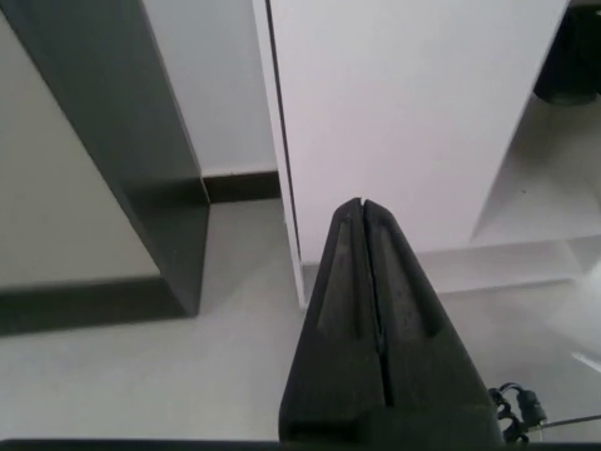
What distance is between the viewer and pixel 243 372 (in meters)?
0.616

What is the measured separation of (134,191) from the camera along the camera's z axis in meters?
0.499

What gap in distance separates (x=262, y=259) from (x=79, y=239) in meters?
0.294

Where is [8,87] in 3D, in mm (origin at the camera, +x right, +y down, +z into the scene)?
(-249, -118, 366)

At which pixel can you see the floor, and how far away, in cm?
(118, 376), 63.2 cm

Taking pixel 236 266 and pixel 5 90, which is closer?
pixel 5 90

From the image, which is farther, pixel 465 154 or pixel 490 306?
pixel 490 306

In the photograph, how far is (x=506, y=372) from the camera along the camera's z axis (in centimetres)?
59.4

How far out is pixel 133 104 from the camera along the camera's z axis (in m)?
0.516

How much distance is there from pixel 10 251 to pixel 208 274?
0.929 feet

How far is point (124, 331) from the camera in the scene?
0.675m

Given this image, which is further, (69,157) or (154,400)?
(154,400)

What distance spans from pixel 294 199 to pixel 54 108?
251mm

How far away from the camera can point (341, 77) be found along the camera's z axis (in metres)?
0.375

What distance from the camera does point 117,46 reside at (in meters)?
0.483

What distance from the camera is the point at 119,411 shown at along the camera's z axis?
60.2cm

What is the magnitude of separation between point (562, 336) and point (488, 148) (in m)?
0.375

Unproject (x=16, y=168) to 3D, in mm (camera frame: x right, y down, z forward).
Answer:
(-285, -57, 431)
